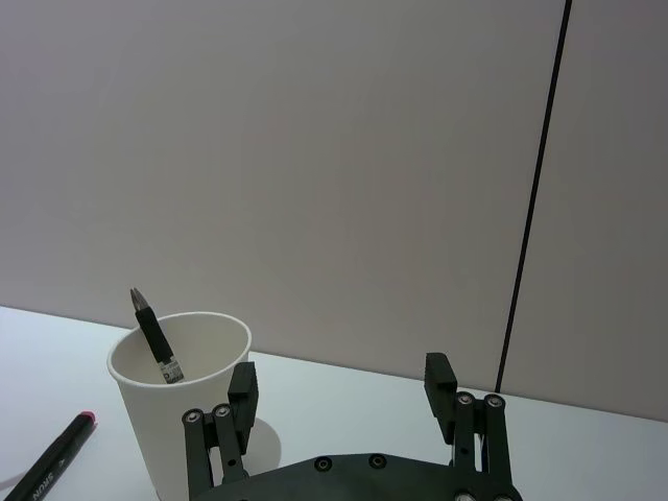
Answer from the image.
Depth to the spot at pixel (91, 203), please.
45.6 cm
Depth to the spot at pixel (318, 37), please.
33.1 cm
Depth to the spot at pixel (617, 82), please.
28.8 cm
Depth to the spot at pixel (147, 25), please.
36.3 cm
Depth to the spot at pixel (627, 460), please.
35.3 cm
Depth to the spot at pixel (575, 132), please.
30.8 cm
